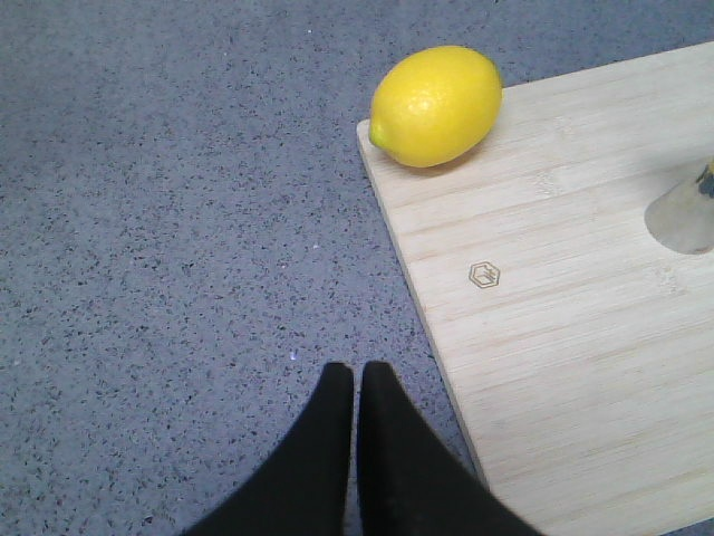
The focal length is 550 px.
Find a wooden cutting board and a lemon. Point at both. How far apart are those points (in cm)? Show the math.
Wooden cutting board: at (569, 326), depth ≈ 28.9 cm
Lemon: at (437, 103), depth ≈ 30.3 cm
Gap in the image plane ≈ 13.8 cm
Depth gap = 30.3 - 28.9 = 1.4 cm
Distance = sqrt(gap in the image plane^2 + depth gap^2) = sqrt(13.8^2 + 1.4^2) = 13.9 cm
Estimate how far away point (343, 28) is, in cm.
46.1
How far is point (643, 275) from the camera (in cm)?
30.4
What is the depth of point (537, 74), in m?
0.420
